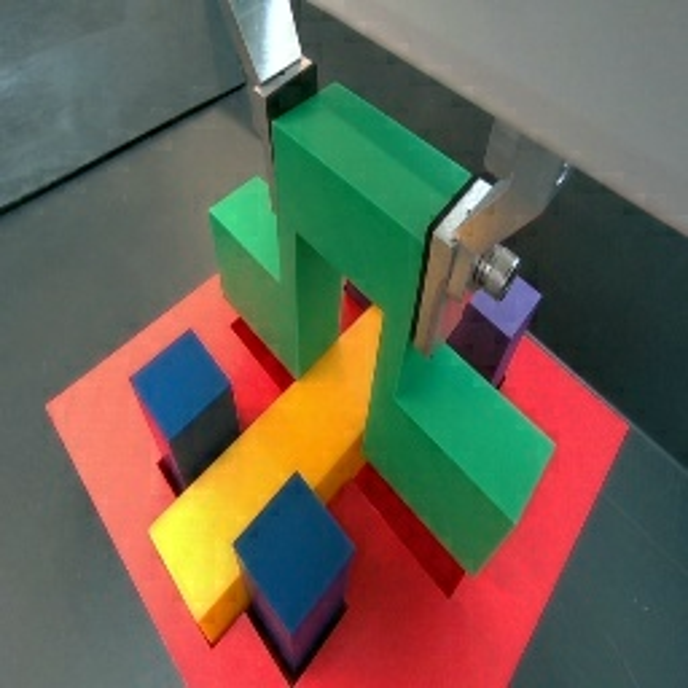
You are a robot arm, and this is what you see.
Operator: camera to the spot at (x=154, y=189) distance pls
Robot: 0.389 metres
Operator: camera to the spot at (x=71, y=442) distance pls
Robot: 0.213 metres
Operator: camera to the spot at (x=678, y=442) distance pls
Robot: 0.285 metres
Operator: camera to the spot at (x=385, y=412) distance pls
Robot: 0.155 metres
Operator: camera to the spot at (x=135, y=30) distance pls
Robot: 0.417 metres
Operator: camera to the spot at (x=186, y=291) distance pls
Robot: 0.335 metres
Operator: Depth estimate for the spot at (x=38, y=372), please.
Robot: 0.293 metres
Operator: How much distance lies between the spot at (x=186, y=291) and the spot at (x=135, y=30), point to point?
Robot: 0.235 metres
